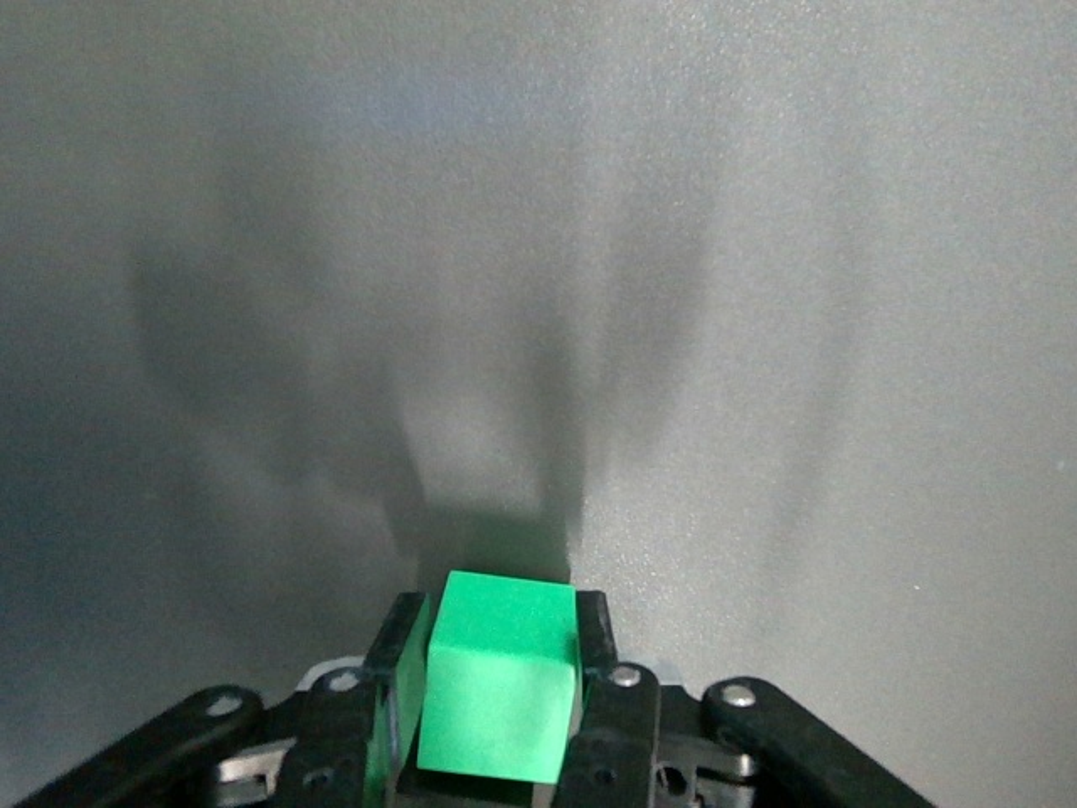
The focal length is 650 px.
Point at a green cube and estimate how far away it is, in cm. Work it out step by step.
Pixel: (502, 660)
Opposite edges: (491, 777), (513, 580)
Size in the image = sqrt((513 - 491)^2 + (777 - 580)^2) = 198 px
True size ≈ 4.5 cm
Depth = focal length * true size / size in the image = 650 * 4.5 / 198 = 14.8 cm
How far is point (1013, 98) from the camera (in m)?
0.149
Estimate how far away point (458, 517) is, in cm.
18.0
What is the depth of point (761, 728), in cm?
10.1
